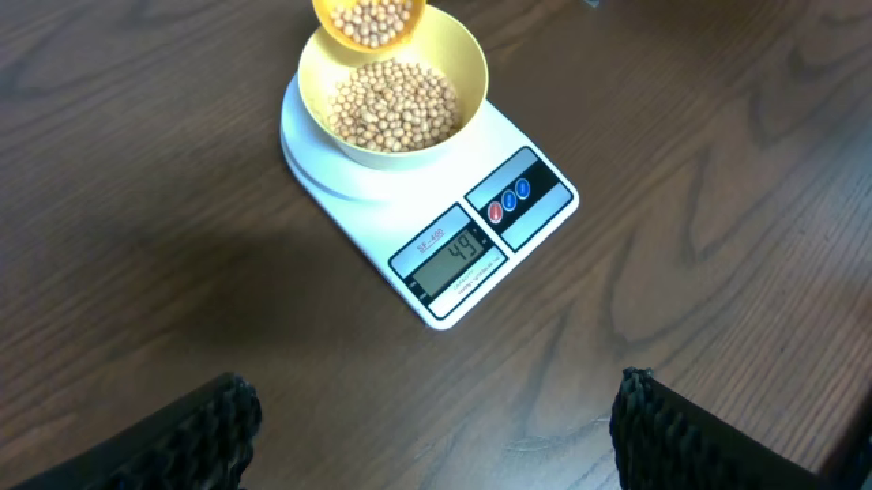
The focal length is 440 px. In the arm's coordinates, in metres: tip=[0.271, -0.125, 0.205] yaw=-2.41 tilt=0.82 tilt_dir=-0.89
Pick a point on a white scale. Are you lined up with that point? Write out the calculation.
White scale: at (446, 222)
Spot straight below the gripper: (420, 408)
Error right in the picture: about 0.015 m
Error up in the picture: about 0.125 m
Picture right, in the arm's axes = (cos(yaw), sin(yaw)) = (cos(-2.41), sin(-2.41)) = (-0.744, -0.668)
Picture up, in the arm's axes = (-sin(yaw), cos(yaw)) = (0.668, -0.744)
Move = error right * picture right + error up * picture up = 0.015 * (-0.744, -0.668) + 0.125 * (0.668, -0.744) = (0.072, -0.103) m
Goal = tip + move = (0.271, -0.125) + (0.072, -0.103) = (0.343, -0.228) m
Distance to move = sqrt(0.072^2 + (-0.103)^2) = 0.126 m
Lined up (within 0.02 m)? 0.126 >= 0.02, so no
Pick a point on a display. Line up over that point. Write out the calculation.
Display: at (461, 251)
Spot straight below the gripper: (420, 408)
Error right in the picture: about 0.026 m
Error up in the picture: about 0.105 m
Picture right, in the arm's axes = (cos(yaw), sin(yaw)) = (cos(-2.41), sin(-2.41)) = (-0.744, -0.668)
Picture up, in the arm's axes = (-sin(yaw), cos(yaw)) = (0.668, -0.744)
Move = error right * picture right + error up * picture up = 0.026 * (-0.744, -0.668) + 0.105 * (0.668, -0.744) = (0.051, -0.095) m
Goal = tip + move = (0.271, -0.125) + (0.051, -0.095) = (0.322, -0.220) m
Distance to move = sqrt(0.051^2 + (-0.095)^2) = 0.108 m
Lined up before moving (within 0.02 m)? 0.108 >= 0.02, so no
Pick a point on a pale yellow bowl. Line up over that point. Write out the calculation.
Pale yellow bowl: at (443, 46)
Spot straight below the gripper: (420, 408)
Error right in the picture: about 0.010 m
Error up in the picture: about 0.240 m
Picture right, in the arm's axes = (cos(yaw), sin(yaw)) = (cos(-2.41), sin(-2.41)) = (-0.744, -0.668)
Picture up, in the arm's axes = (-sin(yaw), cos(yaw)) = (0.668, -0.744)
Move = error right * picture right + error up * picture up = 0.010 * (-0.744, -0.668) + 0.240 * (0.668, -0.744) = (0.153, -0.185) m
Goal = tip + move = (0.271, -0.125) + (0.153, -0.185) = (0.424, -0.310) m
Distance to move = sqrt(0.153^2 + (-0.185)^2) = 0.240 m
Lined up before moving (within 0.02 m)? 0.240 >= 0.02, so no
